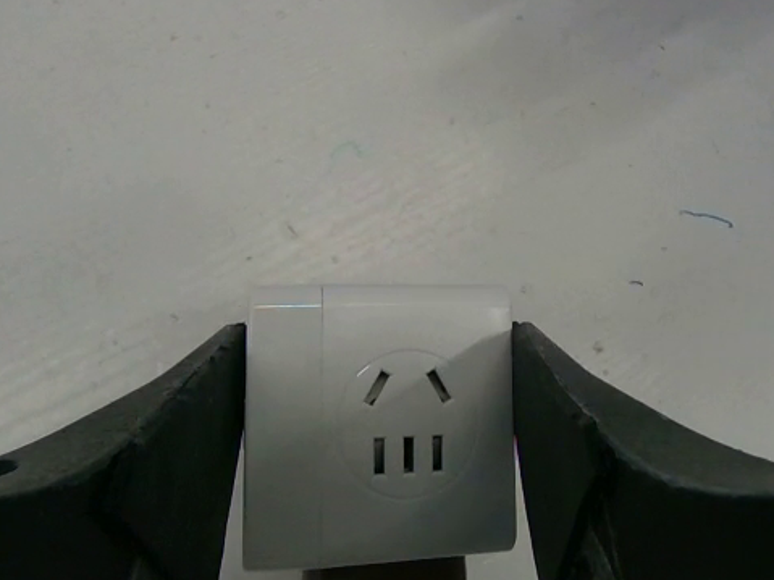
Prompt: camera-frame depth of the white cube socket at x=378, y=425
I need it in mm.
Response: 129 mm.

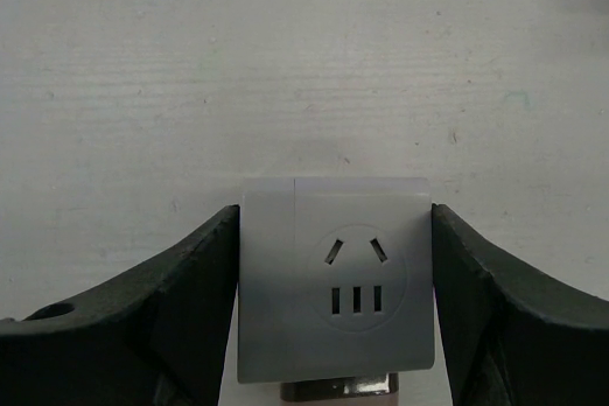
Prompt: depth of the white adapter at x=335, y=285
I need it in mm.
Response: 129 mm.

